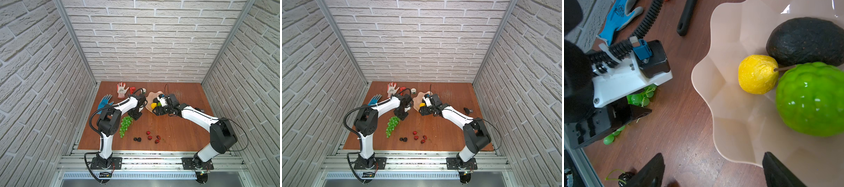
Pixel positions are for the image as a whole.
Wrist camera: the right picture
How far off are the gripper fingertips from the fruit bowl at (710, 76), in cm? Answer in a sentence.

The separation between the fingertips and the fruit bowl at (710, 76) measures 10.8 cm.

